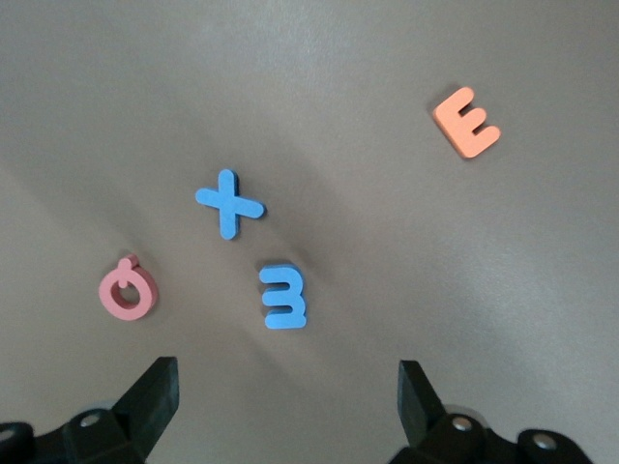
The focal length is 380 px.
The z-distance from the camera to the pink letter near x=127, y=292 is 22.8 centimeters.
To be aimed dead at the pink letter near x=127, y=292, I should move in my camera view up.
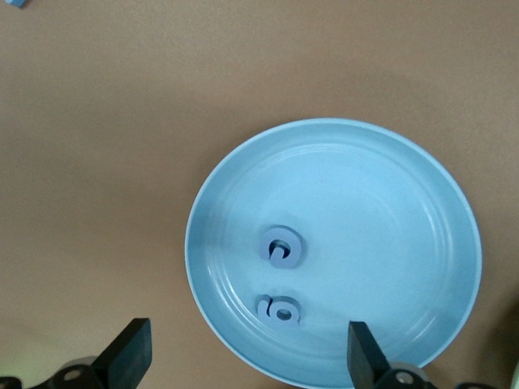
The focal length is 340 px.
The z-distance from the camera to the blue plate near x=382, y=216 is 23.1 centimeters.
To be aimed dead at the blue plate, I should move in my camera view up.
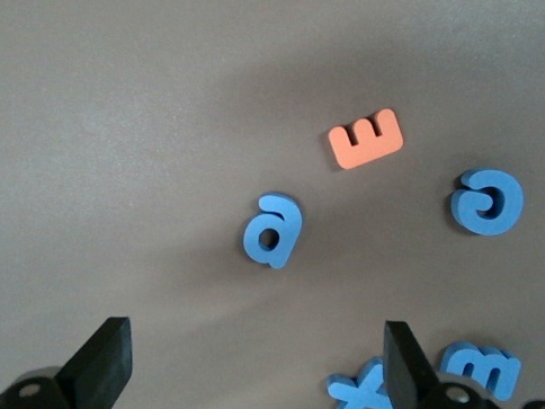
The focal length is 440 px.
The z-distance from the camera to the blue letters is 21.4 centimeters.
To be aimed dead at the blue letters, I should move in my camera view up.
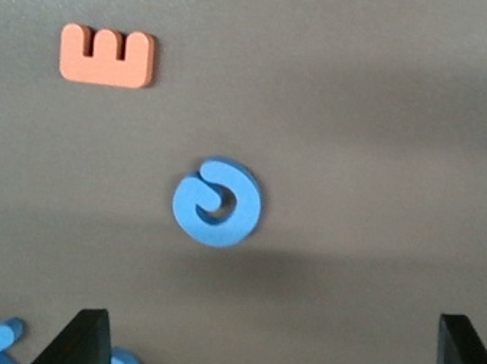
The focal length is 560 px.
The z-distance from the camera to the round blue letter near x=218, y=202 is 20.8 centimeters.
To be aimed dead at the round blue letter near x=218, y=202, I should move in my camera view up.
